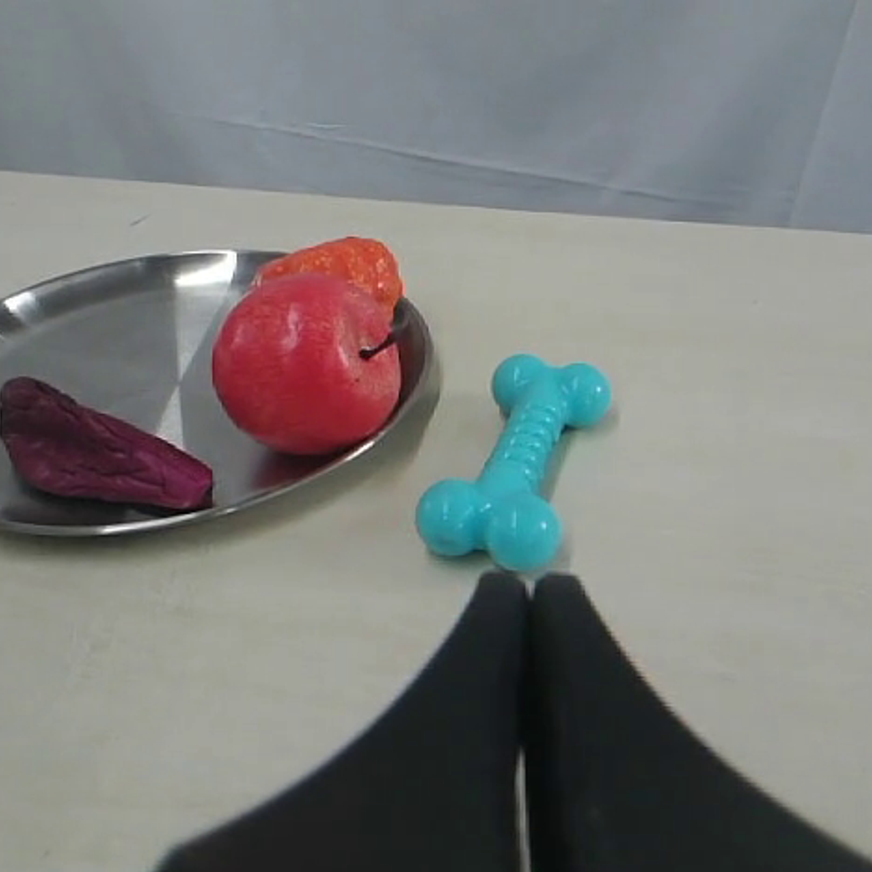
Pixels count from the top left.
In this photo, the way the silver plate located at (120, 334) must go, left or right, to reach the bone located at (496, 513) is right.
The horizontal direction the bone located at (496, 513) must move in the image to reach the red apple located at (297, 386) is left.
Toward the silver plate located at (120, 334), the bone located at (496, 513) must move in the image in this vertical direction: up.
